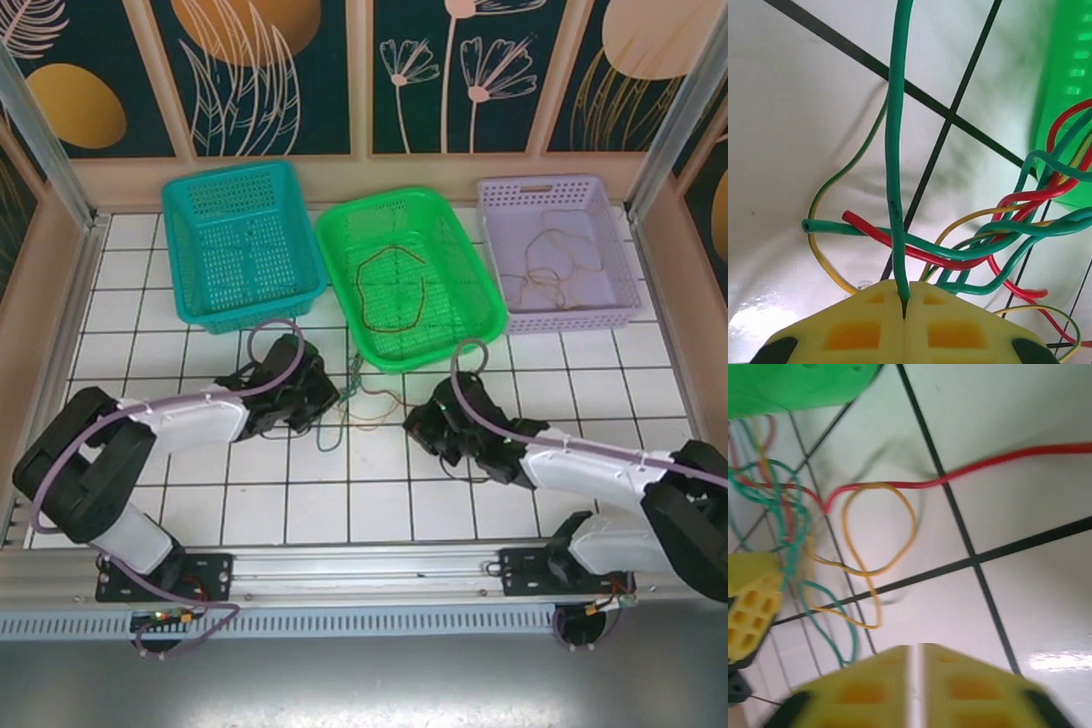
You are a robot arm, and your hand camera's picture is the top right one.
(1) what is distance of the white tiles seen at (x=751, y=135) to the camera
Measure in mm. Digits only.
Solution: 88
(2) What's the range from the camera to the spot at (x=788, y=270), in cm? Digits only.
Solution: 10.6
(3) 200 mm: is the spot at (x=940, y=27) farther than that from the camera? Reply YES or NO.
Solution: NO
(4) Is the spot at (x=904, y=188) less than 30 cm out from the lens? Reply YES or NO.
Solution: YES
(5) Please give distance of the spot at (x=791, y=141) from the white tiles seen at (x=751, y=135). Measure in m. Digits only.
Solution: 0.011
